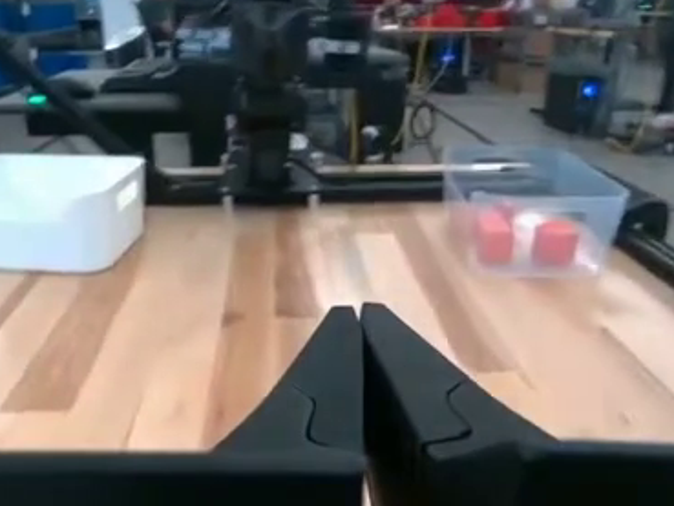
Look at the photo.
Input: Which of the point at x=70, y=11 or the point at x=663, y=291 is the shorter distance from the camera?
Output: The point at x=663, y=291
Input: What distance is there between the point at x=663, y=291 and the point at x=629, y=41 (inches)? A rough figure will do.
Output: 209 in
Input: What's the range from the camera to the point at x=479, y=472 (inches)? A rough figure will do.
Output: 2 in
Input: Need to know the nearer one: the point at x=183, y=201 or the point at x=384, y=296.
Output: The point at x=384, y=296
